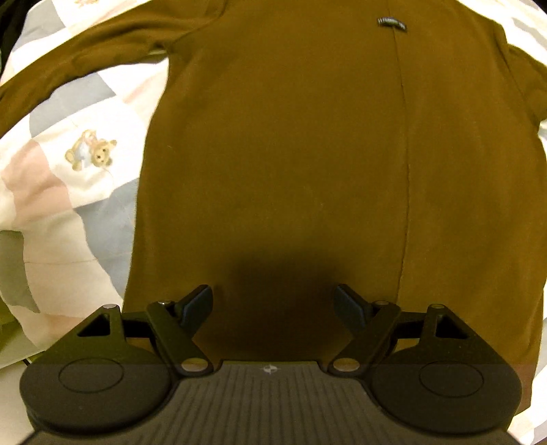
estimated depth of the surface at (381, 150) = 17.1 cm.
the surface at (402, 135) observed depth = 17.0 cm.
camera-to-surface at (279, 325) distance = 17.3 cm.
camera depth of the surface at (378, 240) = 16.5 cm.
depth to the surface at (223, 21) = 19.5 cm.
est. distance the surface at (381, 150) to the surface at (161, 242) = 18.0 cm.
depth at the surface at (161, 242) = 18.1 cm.
